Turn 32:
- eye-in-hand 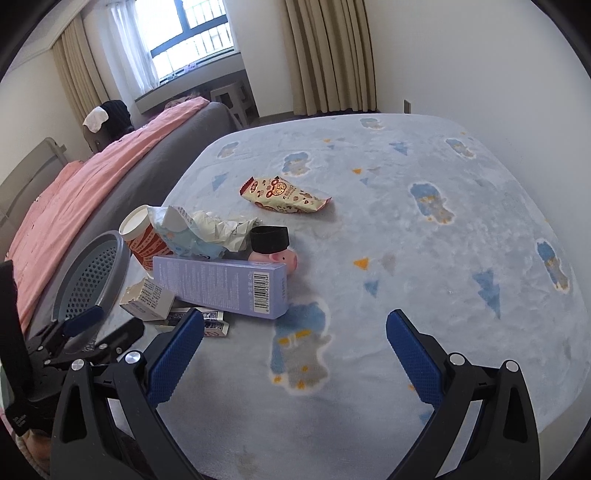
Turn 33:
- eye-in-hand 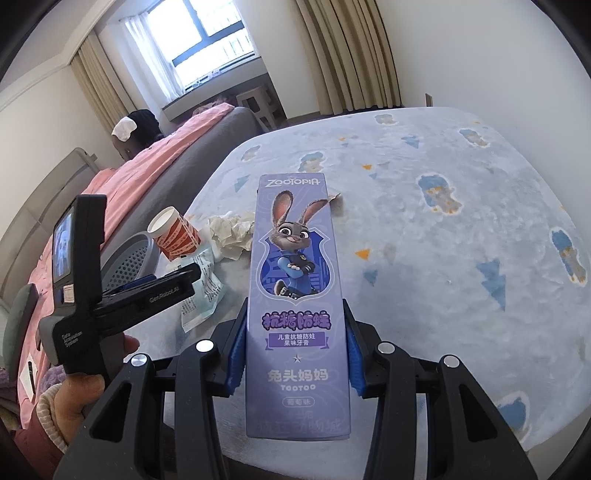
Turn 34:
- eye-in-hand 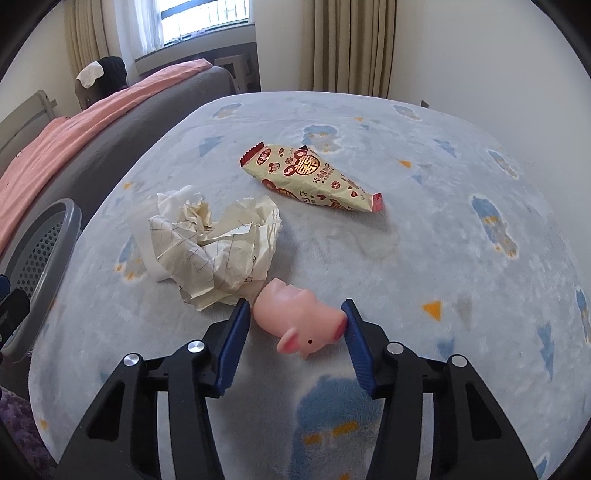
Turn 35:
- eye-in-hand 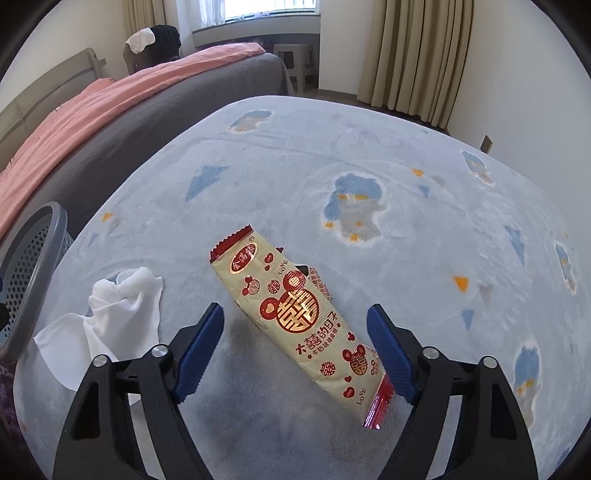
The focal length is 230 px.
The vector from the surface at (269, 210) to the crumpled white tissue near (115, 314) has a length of 5.4 inches.
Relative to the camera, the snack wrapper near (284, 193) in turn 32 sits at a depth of 11.0 inches.
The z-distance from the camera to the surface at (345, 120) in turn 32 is 19.1 inches.
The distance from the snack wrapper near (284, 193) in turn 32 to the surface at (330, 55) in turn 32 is 68.9 inches.
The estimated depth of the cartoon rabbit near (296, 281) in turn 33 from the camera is 4.3 inches.
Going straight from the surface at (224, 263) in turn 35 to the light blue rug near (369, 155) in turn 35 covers 7.7 inches.
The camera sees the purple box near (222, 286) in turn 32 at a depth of 7.5 inches.
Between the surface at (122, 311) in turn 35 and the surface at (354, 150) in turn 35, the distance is 10.3 inches.
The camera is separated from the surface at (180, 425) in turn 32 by 5.5 inches.
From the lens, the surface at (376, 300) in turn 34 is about 5.2 inches away.
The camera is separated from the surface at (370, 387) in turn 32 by 5.8 inches.
